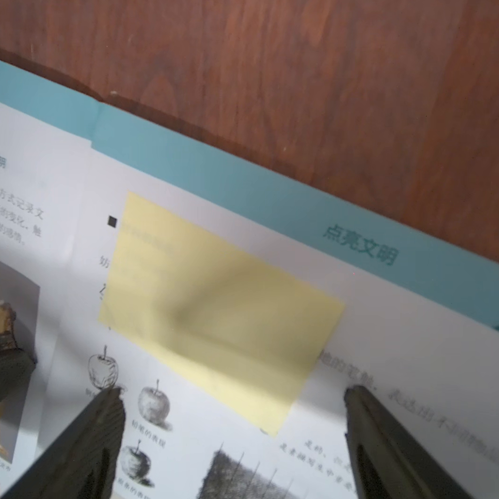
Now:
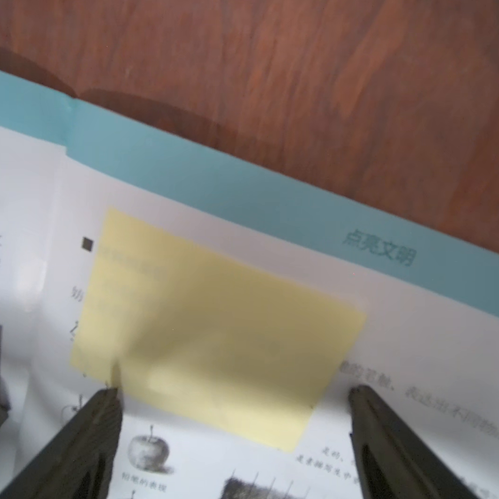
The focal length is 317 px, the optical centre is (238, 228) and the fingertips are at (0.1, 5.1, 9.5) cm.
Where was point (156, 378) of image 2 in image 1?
[164, 340]
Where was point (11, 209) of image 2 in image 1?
[54, 191]
